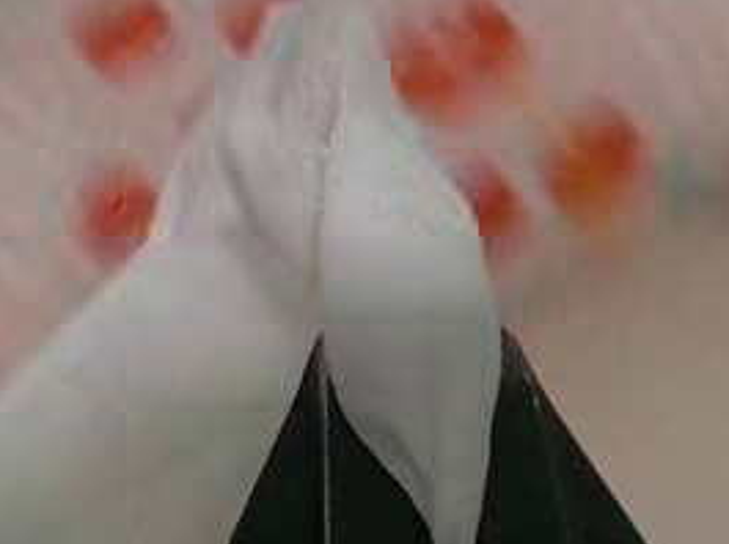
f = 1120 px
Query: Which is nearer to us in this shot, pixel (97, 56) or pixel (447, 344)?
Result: pixel (447, 344)
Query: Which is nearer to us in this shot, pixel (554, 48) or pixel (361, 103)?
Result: pixel (361, 103)
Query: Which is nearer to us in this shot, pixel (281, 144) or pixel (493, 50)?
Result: pixel (281, 144)
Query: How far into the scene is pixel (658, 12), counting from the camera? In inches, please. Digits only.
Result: 13.3
